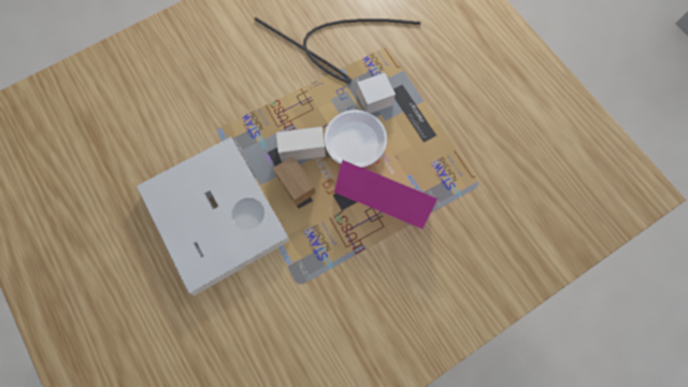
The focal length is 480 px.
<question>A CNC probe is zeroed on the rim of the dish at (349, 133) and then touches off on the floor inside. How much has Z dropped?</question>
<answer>1.6 cm</answer>
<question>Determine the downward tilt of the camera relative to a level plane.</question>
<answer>72 deg</answer>
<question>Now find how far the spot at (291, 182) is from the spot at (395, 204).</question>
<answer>15.8 cm</answer>
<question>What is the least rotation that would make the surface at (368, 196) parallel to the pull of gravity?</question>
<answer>26 deg</answer>
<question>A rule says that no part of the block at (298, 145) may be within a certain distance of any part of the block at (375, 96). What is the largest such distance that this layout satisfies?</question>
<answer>8.2 cm</answer>
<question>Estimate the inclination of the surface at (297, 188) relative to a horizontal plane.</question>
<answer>1 deg</answer>
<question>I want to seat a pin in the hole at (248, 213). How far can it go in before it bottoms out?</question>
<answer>1.2 cm</answer>
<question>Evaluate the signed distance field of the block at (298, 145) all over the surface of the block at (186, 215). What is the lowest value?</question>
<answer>5.0 cm</answer>
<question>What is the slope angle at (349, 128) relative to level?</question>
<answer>1 deg</answer>
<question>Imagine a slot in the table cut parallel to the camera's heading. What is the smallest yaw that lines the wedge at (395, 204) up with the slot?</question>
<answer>67 deg</answer>
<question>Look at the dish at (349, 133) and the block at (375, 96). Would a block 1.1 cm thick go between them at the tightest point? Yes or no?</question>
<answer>No</answer>
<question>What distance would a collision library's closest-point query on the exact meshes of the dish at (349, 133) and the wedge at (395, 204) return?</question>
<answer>0.9 cm</answer>
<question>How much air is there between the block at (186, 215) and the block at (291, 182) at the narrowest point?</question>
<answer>3.1 cm</answer>
